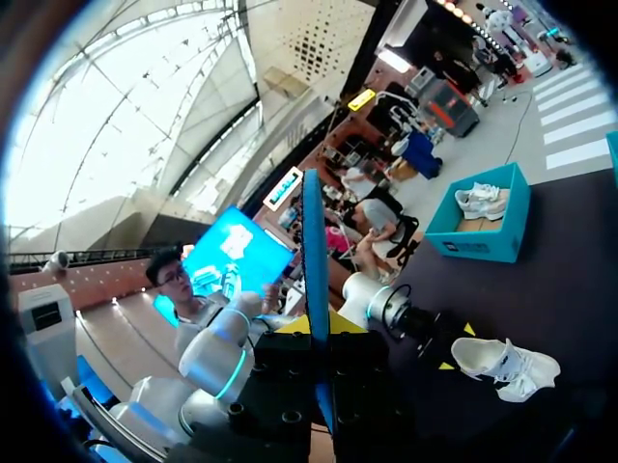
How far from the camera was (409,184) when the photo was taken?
416.6cm

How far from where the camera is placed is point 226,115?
4.278 meters

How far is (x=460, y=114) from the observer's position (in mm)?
2611

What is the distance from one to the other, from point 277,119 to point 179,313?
247.72 inches

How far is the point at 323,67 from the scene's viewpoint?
4271 millimetres

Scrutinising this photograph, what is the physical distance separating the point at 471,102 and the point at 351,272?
457.6 cm

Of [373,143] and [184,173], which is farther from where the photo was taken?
[373,143]

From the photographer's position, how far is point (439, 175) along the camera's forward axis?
3.042 metres

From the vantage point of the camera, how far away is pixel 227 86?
11.498 ft

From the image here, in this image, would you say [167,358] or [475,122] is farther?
[475,122]

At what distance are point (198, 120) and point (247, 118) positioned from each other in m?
1.655

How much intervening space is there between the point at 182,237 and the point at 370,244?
5.620m

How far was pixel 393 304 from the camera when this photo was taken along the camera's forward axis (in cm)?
46.9

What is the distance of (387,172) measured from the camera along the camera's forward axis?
16.727 ft

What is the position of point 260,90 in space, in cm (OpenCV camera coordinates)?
(-182.7, -431.6, 462.0)

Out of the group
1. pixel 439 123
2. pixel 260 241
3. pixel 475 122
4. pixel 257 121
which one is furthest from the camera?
pixel 257 121

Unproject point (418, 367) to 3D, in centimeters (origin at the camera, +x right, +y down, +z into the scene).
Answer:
(28.9, 39.5, 47.0)
